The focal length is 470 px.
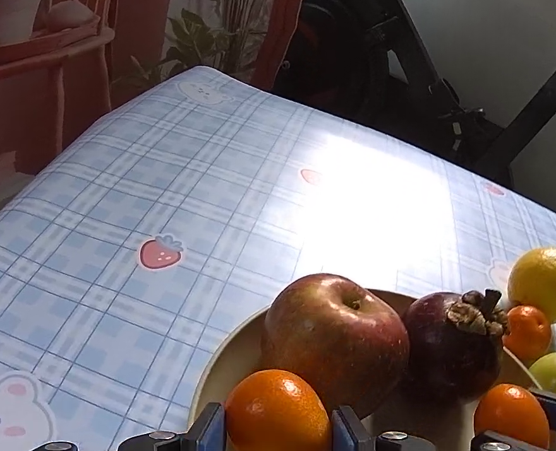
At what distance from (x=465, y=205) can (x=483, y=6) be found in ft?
3.349

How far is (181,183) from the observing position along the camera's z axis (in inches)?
13.28

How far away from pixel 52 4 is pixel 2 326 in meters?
0.597

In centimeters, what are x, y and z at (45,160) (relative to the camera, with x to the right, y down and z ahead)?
(-41.0, -12.8, 76.6)

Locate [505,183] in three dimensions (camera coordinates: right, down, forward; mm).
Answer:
(560, -119, 1076)

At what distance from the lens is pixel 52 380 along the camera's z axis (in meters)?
0.192

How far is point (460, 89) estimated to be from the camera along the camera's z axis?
4.179 ft

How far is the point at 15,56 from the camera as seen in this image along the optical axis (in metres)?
0.605

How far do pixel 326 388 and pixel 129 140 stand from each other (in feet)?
0.905

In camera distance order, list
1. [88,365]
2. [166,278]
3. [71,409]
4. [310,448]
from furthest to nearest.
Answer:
[166,278] → [88,365] → [71,409] → [310,448]

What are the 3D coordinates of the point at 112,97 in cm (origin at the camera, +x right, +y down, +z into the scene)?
(-30.2, -24.5, 81.6)

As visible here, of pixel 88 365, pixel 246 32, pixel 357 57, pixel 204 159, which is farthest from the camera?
pixel 357 57

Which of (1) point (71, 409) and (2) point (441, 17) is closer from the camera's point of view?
(1) point (71, 409)

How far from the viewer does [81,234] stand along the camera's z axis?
0.893ft

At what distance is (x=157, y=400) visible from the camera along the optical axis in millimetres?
199

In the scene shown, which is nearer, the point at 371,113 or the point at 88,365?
the point at 88,365

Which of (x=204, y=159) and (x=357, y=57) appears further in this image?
(x=357, y=57)

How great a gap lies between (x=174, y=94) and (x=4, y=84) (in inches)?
14.33

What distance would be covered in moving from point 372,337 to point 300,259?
0.409 ft

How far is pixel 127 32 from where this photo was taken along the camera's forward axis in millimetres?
764

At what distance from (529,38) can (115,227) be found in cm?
124.9

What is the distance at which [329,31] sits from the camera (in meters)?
1.131

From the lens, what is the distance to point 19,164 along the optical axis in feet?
2.381
